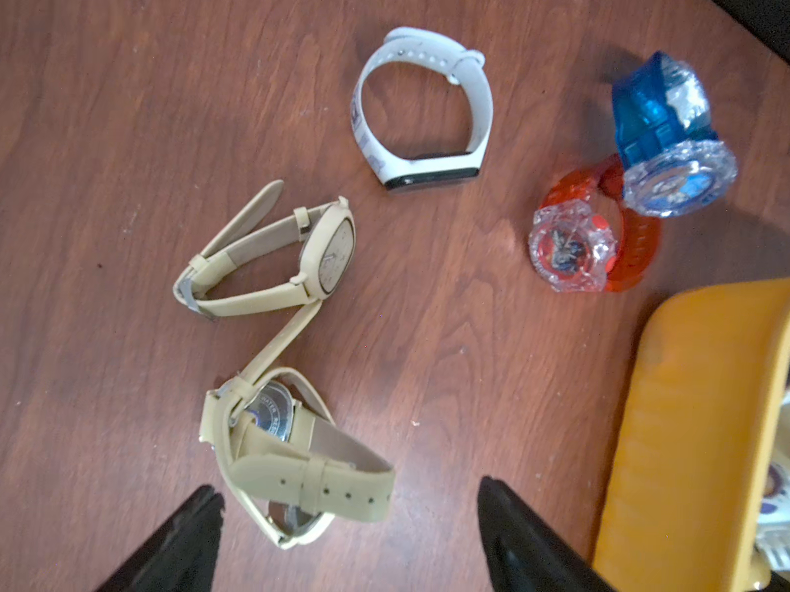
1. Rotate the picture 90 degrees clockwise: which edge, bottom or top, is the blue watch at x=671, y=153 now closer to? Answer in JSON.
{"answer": "bottom"}
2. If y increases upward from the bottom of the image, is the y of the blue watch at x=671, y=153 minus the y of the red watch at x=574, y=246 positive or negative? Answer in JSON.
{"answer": "positive"}
